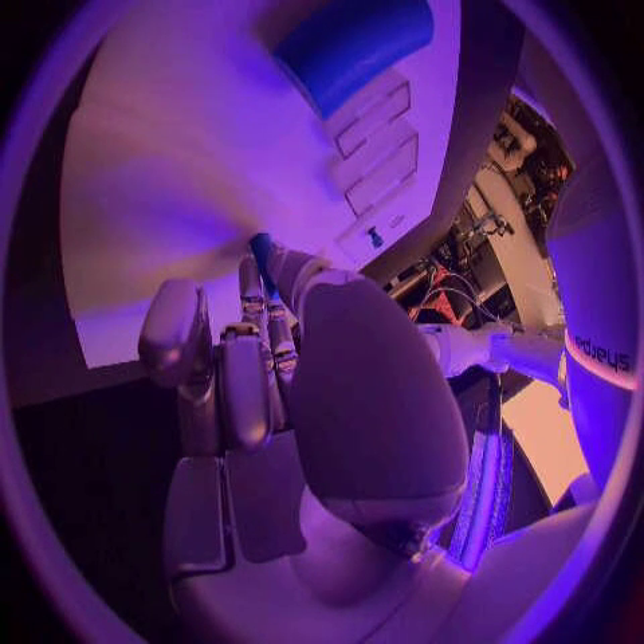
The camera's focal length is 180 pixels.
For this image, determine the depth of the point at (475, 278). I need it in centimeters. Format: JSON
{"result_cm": 108.8}
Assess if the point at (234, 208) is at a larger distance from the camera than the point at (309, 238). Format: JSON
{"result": false}
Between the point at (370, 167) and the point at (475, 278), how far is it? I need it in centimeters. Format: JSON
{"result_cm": 155.8}
